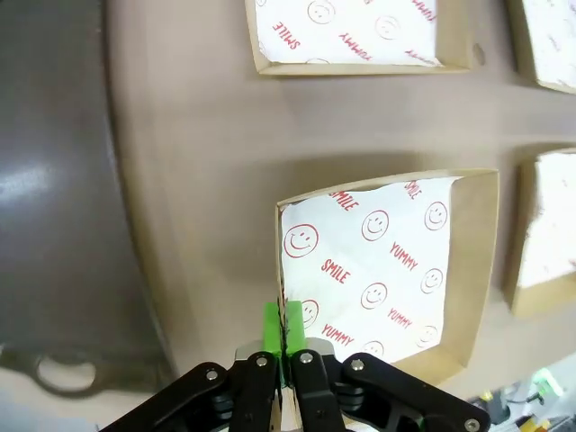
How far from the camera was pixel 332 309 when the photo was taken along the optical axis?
6.46 inches

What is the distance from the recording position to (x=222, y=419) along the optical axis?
0.302ft

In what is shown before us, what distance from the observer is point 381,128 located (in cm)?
20.4

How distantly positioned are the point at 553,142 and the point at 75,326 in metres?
0.46

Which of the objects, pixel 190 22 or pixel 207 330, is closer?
pixel 190 22

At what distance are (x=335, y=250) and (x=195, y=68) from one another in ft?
0.46

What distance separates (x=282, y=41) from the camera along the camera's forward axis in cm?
18.3

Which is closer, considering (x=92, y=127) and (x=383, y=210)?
(x=383, y=210)

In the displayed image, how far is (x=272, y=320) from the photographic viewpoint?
0.13 metres

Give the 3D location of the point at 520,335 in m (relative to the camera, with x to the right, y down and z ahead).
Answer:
(0.253, 0.125, 0.273)

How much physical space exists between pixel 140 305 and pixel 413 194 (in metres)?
0.21

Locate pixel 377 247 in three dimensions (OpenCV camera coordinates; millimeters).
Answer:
(47, 14, 164)

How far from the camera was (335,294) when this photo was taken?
162 mm

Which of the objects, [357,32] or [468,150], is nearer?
[357,32]

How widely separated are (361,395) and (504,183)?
21.6cm

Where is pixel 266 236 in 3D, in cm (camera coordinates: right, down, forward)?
(-1.4, 1.1, 22.5)

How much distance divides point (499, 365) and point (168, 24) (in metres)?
0.44

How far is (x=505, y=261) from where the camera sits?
24.2 cm

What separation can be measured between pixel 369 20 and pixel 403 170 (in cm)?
10.5

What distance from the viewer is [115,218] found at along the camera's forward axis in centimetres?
21.4

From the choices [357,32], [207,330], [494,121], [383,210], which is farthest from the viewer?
[207,330]

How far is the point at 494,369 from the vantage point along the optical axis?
28.6 centimetres

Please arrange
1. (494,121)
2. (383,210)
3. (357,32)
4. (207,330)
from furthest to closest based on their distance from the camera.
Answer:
(207,330) → (494,121) → (357,32) → (383,210)
